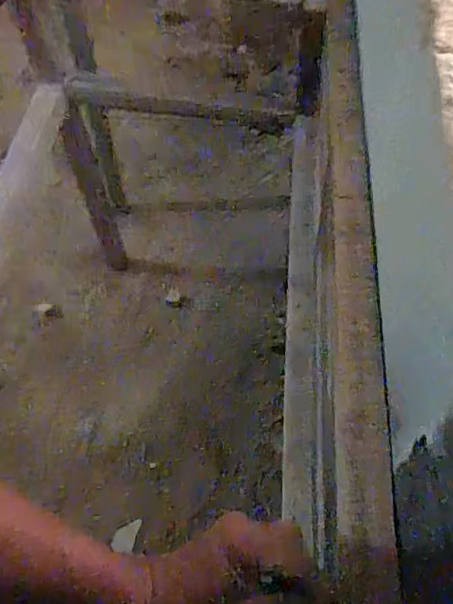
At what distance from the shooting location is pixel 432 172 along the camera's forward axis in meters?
0.35

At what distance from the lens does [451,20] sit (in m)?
0.42

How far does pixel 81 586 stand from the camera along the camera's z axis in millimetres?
338

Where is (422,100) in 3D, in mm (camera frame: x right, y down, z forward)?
(147, -150, 386)

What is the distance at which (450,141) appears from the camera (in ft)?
1.14

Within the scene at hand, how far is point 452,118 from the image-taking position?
359 mm

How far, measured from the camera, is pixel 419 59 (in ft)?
1.37

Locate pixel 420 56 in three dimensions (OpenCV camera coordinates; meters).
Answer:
(0.158, -0.197, 0.421)

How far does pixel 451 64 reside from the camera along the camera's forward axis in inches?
15.17

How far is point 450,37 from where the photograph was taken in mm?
405

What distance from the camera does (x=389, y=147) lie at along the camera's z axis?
15.52 inches
